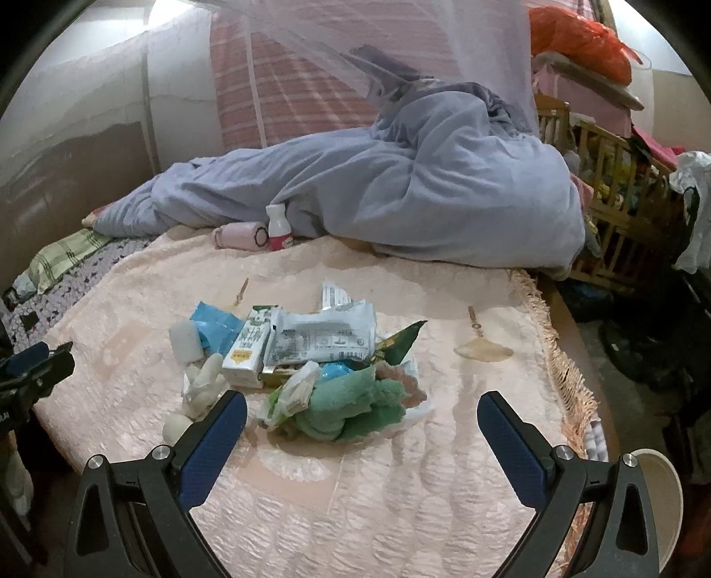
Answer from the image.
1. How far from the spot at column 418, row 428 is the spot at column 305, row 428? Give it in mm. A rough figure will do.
about 107 mm
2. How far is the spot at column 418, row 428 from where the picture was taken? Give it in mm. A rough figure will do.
about 242 mm
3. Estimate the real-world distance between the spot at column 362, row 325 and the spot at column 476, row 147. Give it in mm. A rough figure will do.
about 323 mm
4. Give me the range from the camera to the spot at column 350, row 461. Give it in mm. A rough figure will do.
about 223 mm
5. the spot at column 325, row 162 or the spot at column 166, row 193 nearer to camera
the spot at column 325, row 162
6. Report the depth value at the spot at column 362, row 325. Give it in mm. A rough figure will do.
about 302 mm
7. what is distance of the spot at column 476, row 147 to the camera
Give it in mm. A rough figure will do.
about 336 mm
